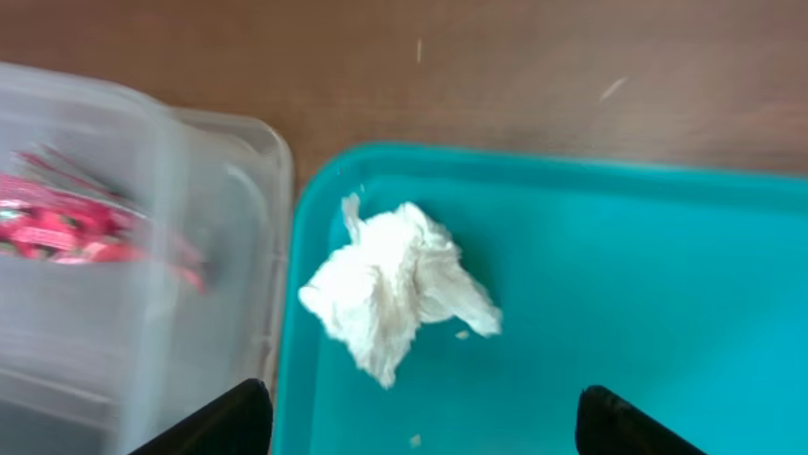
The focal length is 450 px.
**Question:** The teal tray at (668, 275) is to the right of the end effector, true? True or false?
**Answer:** true

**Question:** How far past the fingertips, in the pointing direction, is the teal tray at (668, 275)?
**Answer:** Still 102 millimeters.

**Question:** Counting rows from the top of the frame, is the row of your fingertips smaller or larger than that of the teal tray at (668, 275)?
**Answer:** The row number is larger for the fingertips.

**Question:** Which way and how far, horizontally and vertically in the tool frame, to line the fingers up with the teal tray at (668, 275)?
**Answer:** Move the gripper 109 millimeters to the right and 26 millimeters down.

